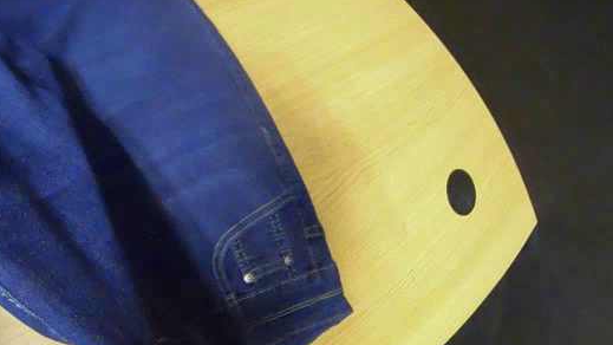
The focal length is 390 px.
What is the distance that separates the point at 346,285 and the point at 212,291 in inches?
5.06

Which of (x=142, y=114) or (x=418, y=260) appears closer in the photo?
(x=142, y=114)

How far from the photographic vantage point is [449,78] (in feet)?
1.394

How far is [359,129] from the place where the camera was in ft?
1.106

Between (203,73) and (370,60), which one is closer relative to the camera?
(203,73)

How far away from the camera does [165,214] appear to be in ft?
0.714

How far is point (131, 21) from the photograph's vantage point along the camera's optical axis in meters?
0.238

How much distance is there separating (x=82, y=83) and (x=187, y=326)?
19.5cm

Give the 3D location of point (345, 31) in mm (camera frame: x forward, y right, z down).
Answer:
(360, 51, -156)

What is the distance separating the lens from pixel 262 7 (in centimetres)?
32.0

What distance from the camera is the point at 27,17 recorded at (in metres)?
0.201

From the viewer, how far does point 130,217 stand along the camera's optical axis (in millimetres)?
210

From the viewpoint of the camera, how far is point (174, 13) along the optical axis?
25.8 cm

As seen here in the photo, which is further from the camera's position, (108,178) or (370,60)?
(370,60)

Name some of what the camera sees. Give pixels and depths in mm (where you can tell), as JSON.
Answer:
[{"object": "pocket", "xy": [267, 248], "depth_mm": 234}, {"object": "jeans", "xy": [49, 123]}]

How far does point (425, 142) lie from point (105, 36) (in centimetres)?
30.9

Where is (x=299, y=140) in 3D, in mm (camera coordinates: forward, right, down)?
(304, -5, -29)
